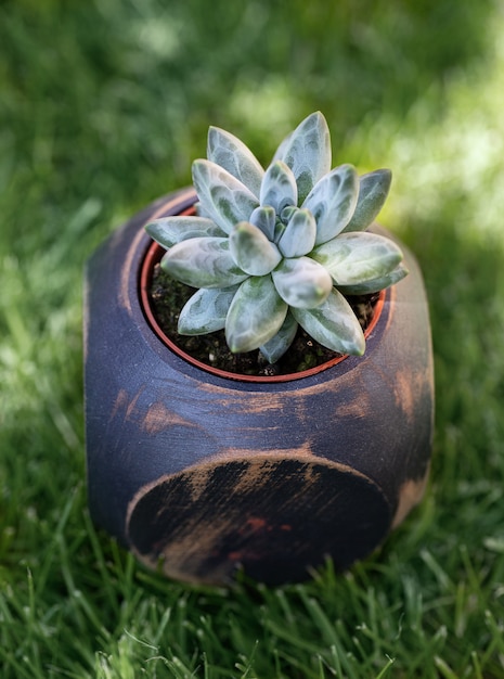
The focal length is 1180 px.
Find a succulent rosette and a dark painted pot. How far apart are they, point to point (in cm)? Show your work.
Succulent rosette: at (279, 243), depth ≈ 26.5 cm
Dark painted pot: at (247, 437), depth ≈ 26.9 cm
Offset across the image ≈ 4.5 cm
Depth offset = 26.9 − 26.5 = 0.4 cm
Straight-line distance = √(offset across the image² + depth offset²) = √(4.5² + 0.4²) = 4.5 cm
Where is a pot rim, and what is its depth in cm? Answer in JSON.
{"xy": [176, 349], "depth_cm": 27.4}
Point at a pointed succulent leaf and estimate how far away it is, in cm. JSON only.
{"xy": [307, 152], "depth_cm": 27.3}
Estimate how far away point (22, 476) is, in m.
0.342
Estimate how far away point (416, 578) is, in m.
0.339
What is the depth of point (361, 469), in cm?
27.9
